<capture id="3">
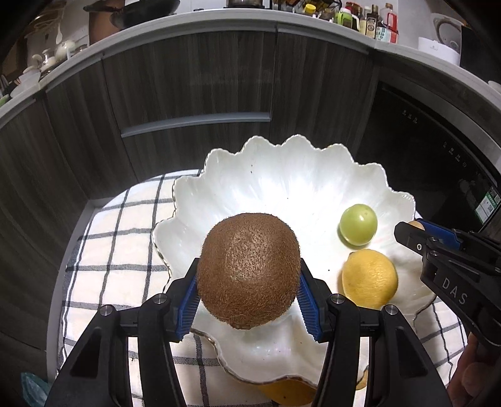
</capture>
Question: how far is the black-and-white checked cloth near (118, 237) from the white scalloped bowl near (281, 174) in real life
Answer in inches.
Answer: 10 inches

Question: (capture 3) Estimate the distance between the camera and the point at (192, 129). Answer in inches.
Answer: 26 inches

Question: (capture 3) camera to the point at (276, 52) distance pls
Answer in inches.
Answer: 18 inches

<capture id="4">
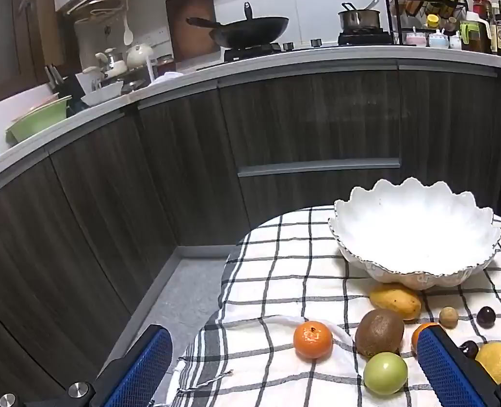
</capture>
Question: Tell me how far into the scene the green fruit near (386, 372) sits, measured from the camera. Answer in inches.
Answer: 9 inches

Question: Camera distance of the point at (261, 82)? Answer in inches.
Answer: 37 inches

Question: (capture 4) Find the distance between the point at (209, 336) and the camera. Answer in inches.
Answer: 15 inches

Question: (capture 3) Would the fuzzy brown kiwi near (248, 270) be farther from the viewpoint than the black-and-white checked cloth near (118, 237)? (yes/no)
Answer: no

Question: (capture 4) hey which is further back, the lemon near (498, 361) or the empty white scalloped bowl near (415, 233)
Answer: the empty white scalloped bowl

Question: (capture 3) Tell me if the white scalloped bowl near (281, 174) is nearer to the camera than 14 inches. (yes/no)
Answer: yes

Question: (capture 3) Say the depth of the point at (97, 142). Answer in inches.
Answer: 23 inches

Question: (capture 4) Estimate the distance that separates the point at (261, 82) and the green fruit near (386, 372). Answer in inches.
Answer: 36 inches

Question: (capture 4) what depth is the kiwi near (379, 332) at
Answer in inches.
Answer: 11 inches

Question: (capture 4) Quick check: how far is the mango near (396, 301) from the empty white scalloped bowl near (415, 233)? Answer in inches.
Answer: 8 inches

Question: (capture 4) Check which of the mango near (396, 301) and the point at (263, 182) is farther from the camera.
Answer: the point at (263, 182)

